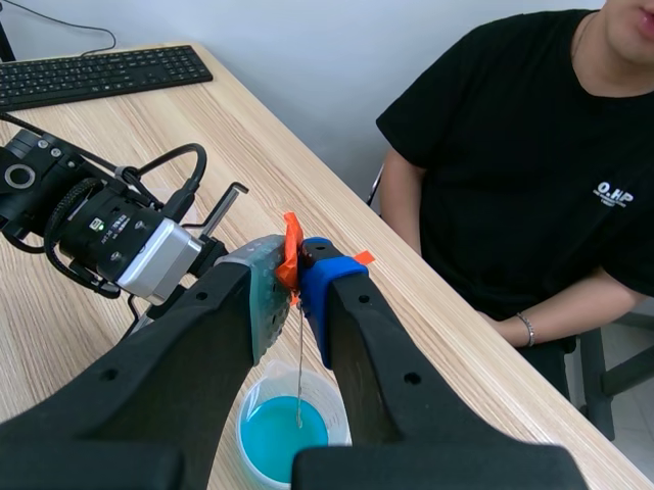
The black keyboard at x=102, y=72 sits 0.70 m from the camera.
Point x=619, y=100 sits 0.52 m from the camera.
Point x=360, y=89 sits 0.91 m from the camera.
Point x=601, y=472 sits 0.43 m from the camera.
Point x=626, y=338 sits 1.44 m from the camera.
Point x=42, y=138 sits 0.27 m from the camera.
